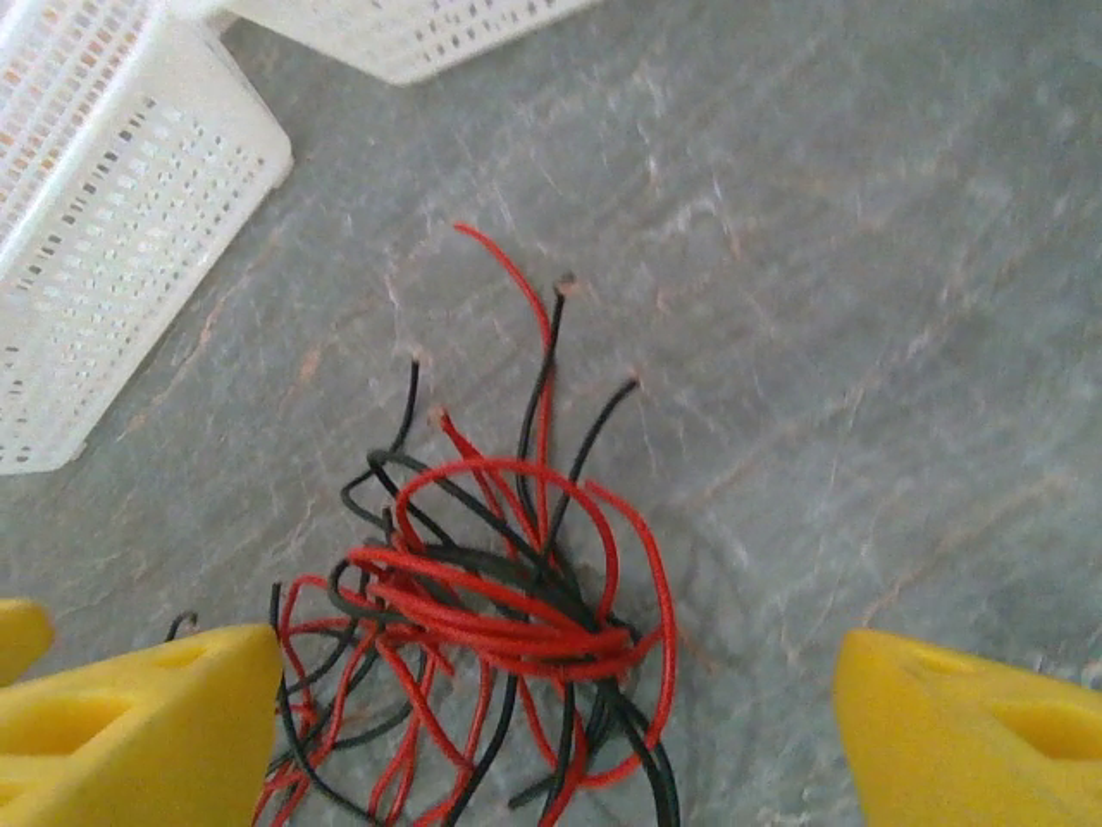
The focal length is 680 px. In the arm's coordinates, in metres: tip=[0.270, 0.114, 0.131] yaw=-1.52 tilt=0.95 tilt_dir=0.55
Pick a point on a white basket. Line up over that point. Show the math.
White basket: pixel (140, 150)
Going straight down, the gripper lands at: (796, 654)
Error right in the picture: about -0.260 m
Error up in the picture: about 0.231 m
Picture right, in the arm's axes = (cos(yaw), sin(yaw)) = (cos(-1.52), sin(-1.52)) = (0.051, -0.999)
Picture up, in the arm's axes = (-sin(yaw), cos(yaw)) = (0.999, 0.051)
Move = error right * picture right + error up * picture up = -0.260 * (0.051, -0.999) + 0.231 * (0.999, 0.051) = (0.218, 0.272) m
New position = tip + move = (0.270, 0.114) + (0.218, 0.272) = (0.488, 0.386) m
Distance to move = sqrt(0.218^2 + 0.272^2) = 0.349 m
Lined up before the move (within 0.02 m)? 0.349 >= 0.02, so no
